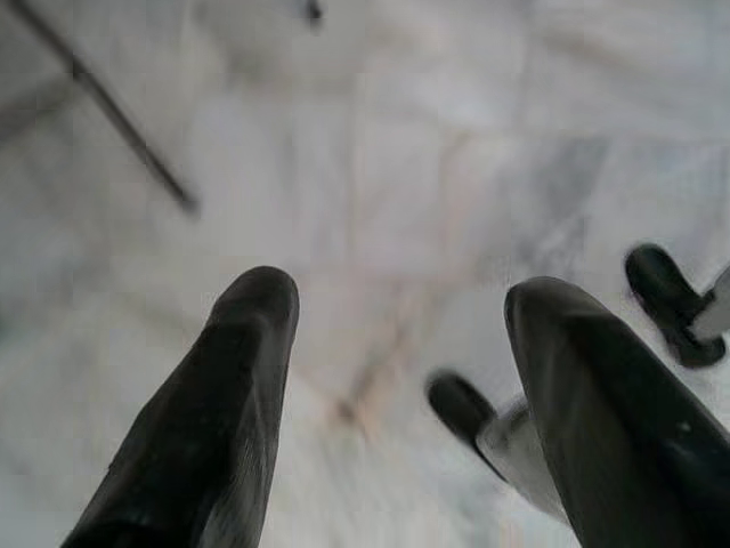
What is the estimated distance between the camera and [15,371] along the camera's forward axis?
835 millimetres

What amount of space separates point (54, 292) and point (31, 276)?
5.7 cm

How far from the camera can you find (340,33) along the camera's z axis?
0.816 metres

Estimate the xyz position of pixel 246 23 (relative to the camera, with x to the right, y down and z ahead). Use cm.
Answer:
(-22.6, -45.3, 83.5)

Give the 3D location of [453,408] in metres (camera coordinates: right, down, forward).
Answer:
(0.113, 0.186, 0.641)

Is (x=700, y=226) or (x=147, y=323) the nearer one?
(x=700, y=226)

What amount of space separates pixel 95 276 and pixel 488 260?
0.687 m

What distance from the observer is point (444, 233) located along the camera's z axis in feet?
2.306

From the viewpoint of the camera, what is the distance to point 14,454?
81.8 centimetres

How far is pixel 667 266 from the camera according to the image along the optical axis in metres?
0.602

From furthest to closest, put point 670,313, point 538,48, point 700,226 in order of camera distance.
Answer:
point 538,48
point 700,226
point 670,313

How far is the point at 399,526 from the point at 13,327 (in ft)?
2.523

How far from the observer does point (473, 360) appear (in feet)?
2.221

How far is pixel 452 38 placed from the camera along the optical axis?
797mm

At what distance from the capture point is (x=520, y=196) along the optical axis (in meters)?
0.705

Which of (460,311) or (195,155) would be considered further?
(195,155)

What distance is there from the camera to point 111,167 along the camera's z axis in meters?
0.843

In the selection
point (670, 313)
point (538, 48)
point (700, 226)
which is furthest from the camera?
point (538, 48)

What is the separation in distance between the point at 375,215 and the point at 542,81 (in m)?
0.359

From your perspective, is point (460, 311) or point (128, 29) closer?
point (460, 311)

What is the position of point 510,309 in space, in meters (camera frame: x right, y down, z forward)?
(0.031, 0.008, 0.105)

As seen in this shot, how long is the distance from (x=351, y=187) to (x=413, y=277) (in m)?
0.176

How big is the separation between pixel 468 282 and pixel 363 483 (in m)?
0.327
